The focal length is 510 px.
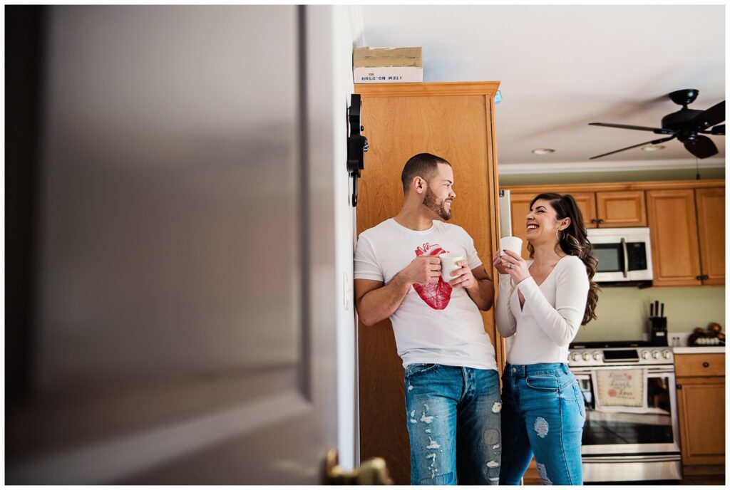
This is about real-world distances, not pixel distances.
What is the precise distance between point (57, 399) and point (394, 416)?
1.81m

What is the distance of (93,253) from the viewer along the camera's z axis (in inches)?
11.9

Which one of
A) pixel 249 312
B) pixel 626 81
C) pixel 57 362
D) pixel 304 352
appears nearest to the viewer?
pixel 57 362

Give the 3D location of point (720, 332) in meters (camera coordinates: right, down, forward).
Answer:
(3.15, 0.78, 4.48)

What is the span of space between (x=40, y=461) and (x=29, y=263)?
107mm

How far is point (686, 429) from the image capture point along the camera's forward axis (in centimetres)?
394

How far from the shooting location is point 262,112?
1.62 feet

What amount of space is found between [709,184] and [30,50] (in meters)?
5.32

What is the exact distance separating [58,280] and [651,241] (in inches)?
194

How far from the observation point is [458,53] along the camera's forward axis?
2.69 meters

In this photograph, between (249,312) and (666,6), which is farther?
(666,6)

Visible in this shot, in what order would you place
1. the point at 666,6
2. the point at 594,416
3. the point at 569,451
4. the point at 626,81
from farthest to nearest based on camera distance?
1. the point at 594,416
2. the point at 626,81
3. the point at 666,6
4. the point at 569,451

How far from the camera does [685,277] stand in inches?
174

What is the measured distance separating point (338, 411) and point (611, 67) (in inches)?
111

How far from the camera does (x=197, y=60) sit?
40 centimetres

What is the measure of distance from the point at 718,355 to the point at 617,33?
2.94 m

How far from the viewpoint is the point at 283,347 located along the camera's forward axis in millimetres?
509

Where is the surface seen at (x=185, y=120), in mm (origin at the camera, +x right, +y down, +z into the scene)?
(-131, -91, 370)

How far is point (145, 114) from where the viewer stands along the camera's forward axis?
13.2 inches

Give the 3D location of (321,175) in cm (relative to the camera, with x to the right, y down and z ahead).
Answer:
(-6, -10, 75)

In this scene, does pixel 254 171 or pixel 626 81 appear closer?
pixel 254 171

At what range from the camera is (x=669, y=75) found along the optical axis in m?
3.00
